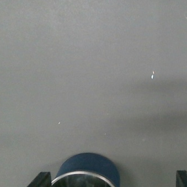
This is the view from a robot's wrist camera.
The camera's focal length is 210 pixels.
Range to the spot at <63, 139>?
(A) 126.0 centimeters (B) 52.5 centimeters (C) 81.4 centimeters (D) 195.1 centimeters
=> (B)
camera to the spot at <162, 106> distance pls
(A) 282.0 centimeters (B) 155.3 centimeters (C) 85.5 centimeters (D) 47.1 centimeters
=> (D)
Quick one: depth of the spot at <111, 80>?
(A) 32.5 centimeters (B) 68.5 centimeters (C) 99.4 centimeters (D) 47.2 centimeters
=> (D)
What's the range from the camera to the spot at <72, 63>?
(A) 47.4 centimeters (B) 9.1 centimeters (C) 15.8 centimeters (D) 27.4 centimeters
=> (A)
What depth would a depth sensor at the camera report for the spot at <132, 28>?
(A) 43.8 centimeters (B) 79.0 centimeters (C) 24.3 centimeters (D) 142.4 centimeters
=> (A)
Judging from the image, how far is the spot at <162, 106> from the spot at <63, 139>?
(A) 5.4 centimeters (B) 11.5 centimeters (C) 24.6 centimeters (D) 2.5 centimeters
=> (C)
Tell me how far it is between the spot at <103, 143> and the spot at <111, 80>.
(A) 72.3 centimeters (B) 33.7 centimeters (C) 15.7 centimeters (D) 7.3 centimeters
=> (C)
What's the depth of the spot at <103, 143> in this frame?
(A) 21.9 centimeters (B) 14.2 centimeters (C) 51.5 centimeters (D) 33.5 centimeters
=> (C)
